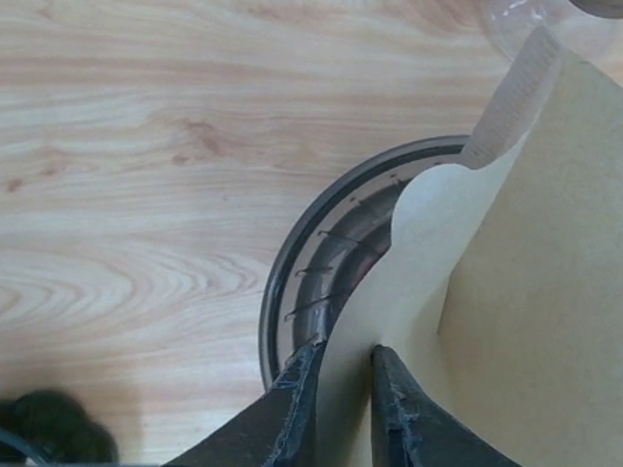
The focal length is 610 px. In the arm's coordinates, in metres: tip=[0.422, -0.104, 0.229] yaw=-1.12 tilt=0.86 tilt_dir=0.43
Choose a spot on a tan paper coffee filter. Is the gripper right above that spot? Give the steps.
Tan paper coffee filter: pixel (557, 293)
Going straight down, the gripper lands at: (346, 355)
Offset right in the picture ≈ 0.053 m
Offset up in the picture ≈ 0.016 m
Picture right, in the arm's axes = (cos(yaw), sin(yaw)) = (cos(-1.12), sin(-1.12)) = (0.436, -0.900)
Picture up, in the arm's axes = (-sin(yaw), cos(yaw)) = (0.900, 0.436)
Move = offset right · picture right + offset up · picture up = 0.053 · (0.436, -0.900) + 0.016 · (0.900, 0.436) = (0.038, -0.041) m
Target = tip + move = (0.422, -0.104) + (0.038, -0.041) = (0.460, -0.145) m
Length of the move = √(0.038² + (-0.041)²) = 0.056 m
Lined up (within 0.02 m)? 0.056 ≥ 0.02, so no
